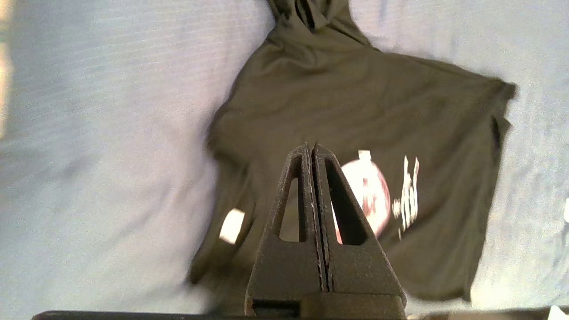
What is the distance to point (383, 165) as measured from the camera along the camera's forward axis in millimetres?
454

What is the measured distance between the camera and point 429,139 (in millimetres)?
496

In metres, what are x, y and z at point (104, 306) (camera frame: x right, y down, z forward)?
(-0.187, 0.148, 0.297)

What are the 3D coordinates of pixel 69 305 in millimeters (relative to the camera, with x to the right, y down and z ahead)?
(-213, 139, 283)

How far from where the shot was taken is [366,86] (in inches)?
16.51

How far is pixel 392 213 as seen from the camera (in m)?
0.47

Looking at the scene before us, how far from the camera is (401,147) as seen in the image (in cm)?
47.0

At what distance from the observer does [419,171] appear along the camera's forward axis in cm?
48.7

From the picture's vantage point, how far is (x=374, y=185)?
44.6cm

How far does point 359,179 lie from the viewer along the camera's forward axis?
0.43m

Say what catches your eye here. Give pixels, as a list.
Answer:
- shirt [355, 102]
